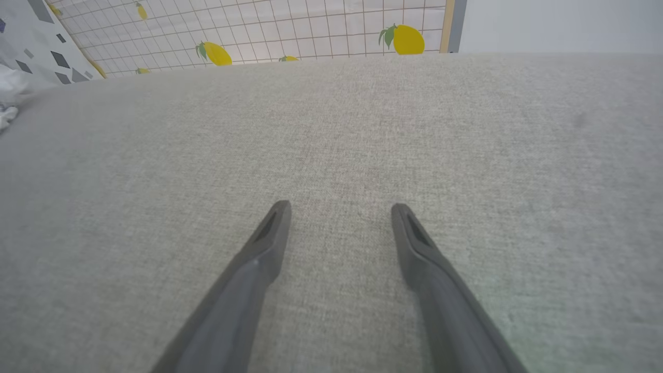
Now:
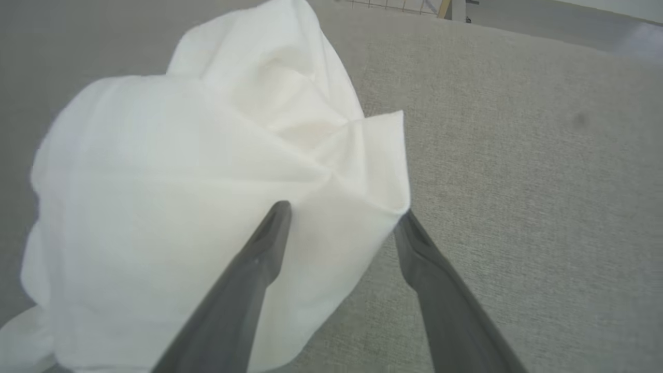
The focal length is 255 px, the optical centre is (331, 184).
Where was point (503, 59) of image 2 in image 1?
[543, 64]
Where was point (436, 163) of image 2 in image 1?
[516, 177]
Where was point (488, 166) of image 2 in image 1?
[603, 171]
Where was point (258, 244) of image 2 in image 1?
on the gripper
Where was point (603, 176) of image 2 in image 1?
out of view
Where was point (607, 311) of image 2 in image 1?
out of view
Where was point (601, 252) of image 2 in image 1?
out of view
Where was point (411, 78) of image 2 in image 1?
[435, 91]
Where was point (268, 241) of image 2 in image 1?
on the gripper
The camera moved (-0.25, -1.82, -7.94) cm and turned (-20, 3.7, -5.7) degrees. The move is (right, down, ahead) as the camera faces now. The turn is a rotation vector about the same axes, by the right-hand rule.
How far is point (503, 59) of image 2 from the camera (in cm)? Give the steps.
Same point in image 1: (543, 64)
Lens distortion: too large to triangulate
Depth ≈ 23.9 cm
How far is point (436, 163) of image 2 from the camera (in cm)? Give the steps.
Same point in image 1: (516, 177)
Lens distortion: small
Without the rotation = (516, 177) rotated by (20, -3.7, 5.7) degrees = (506, 105)
Parallax in x = 506 − 436 = 70 px
Pixels from centre = 506 − 331 = 175 px
Depth = (focal length × move right − pixels from centre × move ahead) ÷ parallax = (255 × (-0.25) − 175 × (-7.94)) ÷ 70 = (-63.75 − (-1389.5)) ÷ 70 = 1325.75 ÷ 70 = 18.9 cm
